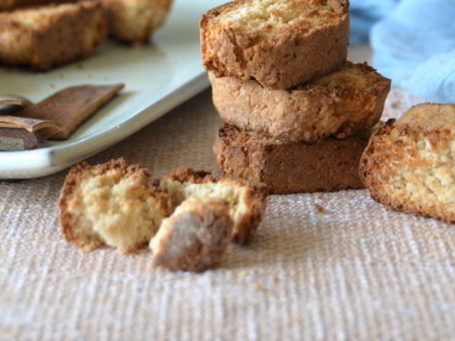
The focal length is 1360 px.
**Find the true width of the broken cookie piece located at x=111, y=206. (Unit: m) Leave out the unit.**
0.040

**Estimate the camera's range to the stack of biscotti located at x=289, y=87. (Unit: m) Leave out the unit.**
0.507

